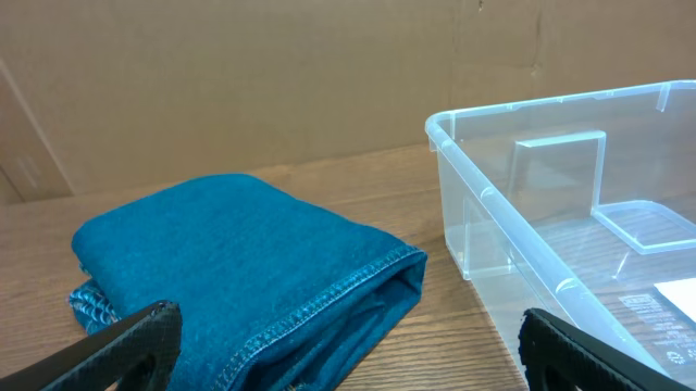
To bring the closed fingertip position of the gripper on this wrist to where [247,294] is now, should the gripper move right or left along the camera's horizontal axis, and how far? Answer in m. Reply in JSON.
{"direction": "left", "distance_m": 0.075}

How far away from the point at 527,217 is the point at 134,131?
1.942ft

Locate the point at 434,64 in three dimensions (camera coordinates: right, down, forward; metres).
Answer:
(0.139, -0.216, 0.576)

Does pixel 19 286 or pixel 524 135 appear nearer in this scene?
pixel 524 135

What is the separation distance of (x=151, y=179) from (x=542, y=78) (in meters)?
0.700

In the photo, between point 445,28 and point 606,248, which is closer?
point 606,248

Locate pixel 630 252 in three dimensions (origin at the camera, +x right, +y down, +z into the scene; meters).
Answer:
(0.269, 0.054, 0.335)

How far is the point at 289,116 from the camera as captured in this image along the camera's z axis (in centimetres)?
58.8

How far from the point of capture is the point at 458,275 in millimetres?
341

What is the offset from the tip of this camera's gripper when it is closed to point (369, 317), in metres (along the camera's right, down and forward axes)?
(0.016, 0.063, 0.184)

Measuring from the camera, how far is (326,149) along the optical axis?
62.1 centimetres

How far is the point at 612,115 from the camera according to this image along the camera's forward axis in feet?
1.141

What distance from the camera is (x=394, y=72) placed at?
22.62 inches

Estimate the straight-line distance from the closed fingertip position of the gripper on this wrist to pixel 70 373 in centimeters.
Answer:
5.9

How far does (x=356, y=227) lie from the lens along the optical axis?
32.2 centimetres

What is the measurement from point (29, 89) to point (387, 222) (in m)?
0.571

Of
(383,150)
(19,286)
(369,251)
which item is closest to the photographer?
(369,251)

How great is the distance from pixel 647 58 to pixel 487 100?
28.8 centimetres

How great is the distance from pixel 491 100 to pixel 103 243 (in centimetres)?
59.5

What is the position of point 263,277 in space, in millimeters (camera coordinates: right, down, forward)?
(-67, 64, 277)

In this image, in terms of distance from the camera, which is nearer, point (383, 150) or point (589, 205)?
point (589, 205)

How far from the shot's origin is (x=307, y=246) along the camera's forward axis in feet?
0.992

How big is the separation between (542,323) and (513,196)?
0.318 meters

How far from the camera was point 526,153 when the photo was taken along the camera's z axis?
0.347 metres

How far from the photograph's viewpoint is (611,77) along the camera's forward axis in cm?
61.8

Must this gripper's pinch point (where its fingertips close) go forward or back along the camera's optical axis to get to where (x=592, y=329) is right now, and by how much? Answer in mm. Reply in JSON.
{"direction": "forward", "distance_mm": 33}

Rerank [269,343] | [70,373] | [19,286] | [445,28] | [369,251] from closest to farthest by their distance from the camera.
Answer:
[70,373] < [269,343] < [369,251] < [19,286] < [445,28]
